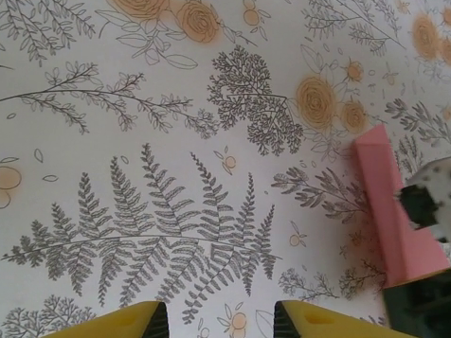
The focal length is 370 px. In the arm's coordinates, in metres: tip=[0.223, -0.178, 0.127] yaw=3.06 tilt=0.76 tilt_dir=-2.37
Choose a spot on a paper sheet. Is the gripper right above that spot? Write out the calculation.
Paper sheet: pixel (134, 123)
Where the gripper would land: (103, 266)
Error right in the picture ≈ 0.016 m
Error up in the picture ≈ 0.078 m
Picture right, in the arm's axes = (cos(yaw), sin(yaw)) = (cos(3.06), sin(3.06)) = (-0.997, 0.082)
Picture up, in the arm's axes = (-sin(yaw), cos(yaw)) = (-0.082, -0.997)
Move = error right * picture right + error up * picture up = 0.016 * (-0.997, 0.082) + 0.078 * (-0.082, -0.997) = (-0.022, -0.076) m
Target = tip + move = (0.223, -0.178) + (-0.022, -0.076) = (0.201, -0.254) m
Length of the move = sqrt((-0.022)^2 + (-0.076)^2) = 0.079 m
Lined up (within 0.02 m)? 0.079 >= 0.02, so no
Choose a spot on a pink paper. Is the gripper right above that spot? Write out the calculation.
Pink paper: pixel (412, 254)
Where the gripper would land: (103, 266)
Error right in the picture ≈ 0.237 m
Error up in the picture ≈ -0.008 m (measured parallel to the ground, though from here the point appears above the landing spot)
Picture right, in the arm's axes = (cos(yaw), sin(yaw)) = (cos(3.06), sin(3.06)) = (-0.997, 0.082)
Picture up, in the arm's axes = (-sin(yaw), cos(yaw)) = (-0.082, -0.997)
Move = error right * picture right + error up * picture up = 0.237 * (-0.997, 0.082) + (-0.008) * (-0.082, -0.997) = (-0.236, 0.027) m
Target = tip + move = (0.223, -0.178) + (-0.236, 0.027) = (-0.013, -0.151) m
Length of the move = sqrt((-0.236)^2 + 0.027^2) = 0.238 m
Lined up (within 0.02 m)? 0.238 >= 0.02, so no
